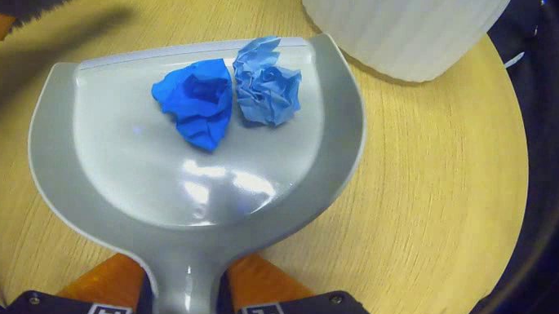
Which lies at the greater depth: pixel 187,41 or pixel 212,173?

Pixel 187,41

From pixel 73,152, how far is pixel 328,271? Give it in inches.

7.2 in

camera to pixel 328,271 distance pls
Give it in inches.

5.8 in

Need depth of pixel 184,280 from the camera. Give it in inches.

4.1 in

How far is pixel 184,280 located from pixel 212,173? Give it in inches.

2.9 in

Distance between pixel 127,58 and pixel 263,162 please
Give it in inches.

4.9 in

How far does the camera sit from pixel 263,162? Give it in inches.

6.2 in

